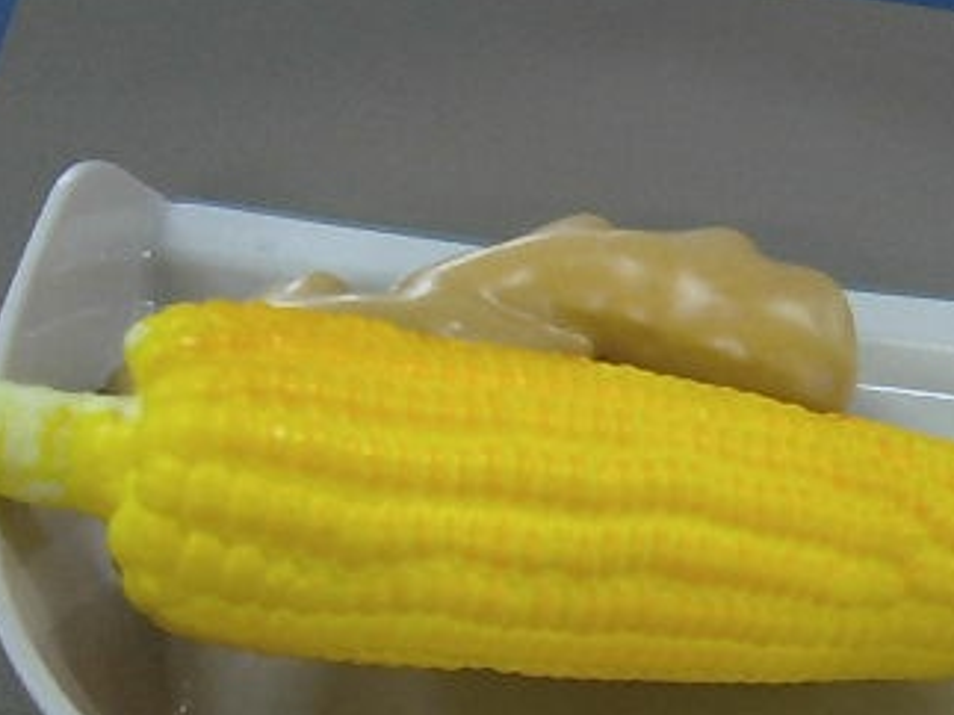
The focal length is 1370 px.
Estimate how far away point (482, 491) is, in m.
0.188
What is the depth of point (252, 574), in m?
0.181
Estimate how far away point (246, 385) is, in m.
0.181
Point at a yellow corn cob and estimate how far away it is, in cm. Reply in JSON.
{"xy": [338, 488], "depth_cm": 18.1}
